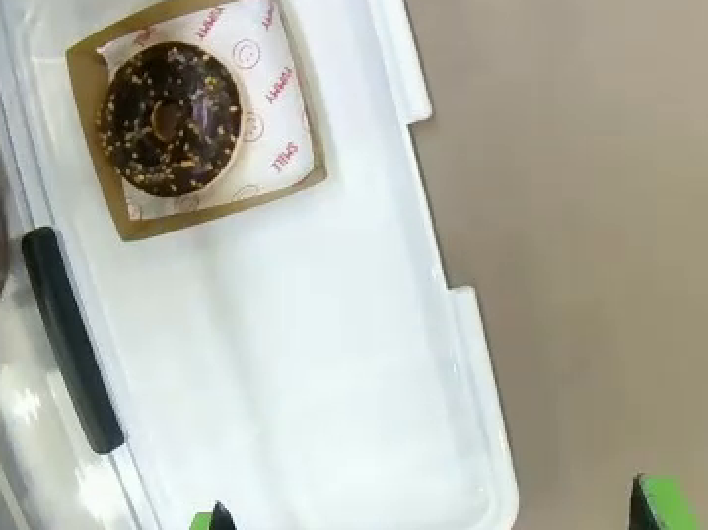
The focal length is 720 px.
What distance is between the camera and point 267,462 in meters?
0.437

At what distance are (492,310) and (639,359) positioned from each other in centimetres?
10.0

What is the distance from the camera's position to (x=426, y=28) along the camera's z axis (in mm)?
394

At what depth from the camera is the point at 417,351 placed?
421mm

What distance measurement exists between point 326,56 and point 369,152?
0.200ft

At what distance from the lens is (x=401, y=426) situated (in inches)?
16.86

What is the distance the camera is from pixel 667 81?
1.269 feet

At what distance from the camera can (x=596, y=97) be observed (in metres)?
0.393

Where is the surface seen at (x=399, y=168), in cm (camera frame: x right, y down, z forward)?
(2.6, -5.5, 40.5)

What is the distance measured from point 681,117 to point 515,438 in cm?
22.2

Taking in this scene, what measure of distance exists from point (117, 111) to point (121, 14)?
6.0cm

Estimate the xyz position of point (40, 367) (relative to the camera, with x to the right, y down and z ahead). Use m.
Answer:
(-0.219, 0.069, 0.464)

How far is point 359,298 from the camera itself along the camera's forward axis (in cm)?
41.8

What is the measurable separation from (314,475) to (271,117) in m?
0.220

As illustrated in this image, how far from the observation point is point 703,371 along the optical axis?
41.4cm

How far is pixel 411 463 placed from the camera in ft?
1.416

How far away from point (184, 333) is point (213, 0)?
7.89 inches

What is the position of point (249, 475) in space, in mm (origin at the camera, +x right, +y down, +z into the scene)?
(-67, 134, 440)
